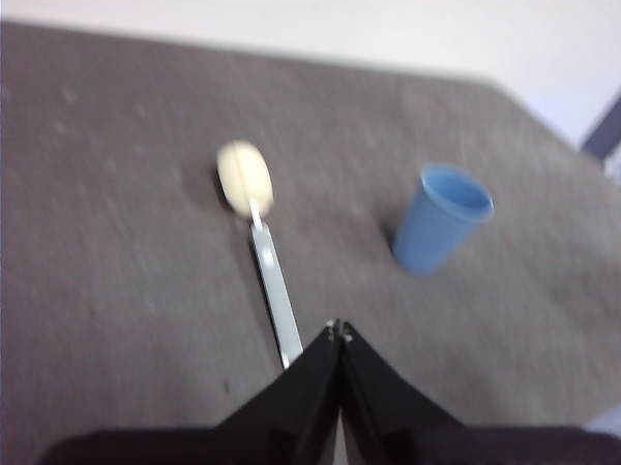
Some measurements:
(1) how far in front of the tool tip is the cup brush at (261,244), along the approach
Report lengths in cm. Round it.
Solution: Looking down the gripper's axis, the fingertips are behind the cup brush at (261,244) by 32 centimetres.
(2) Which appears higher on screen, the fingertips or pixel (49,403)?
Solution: In the picture, the fingertips appear higher than pixel (49,403).
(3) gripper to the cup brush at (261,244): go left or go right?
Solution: To reach the cup brush at (261,244), the hand has to go left.
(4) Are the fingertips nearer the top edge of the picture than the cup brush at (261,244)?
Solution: No.
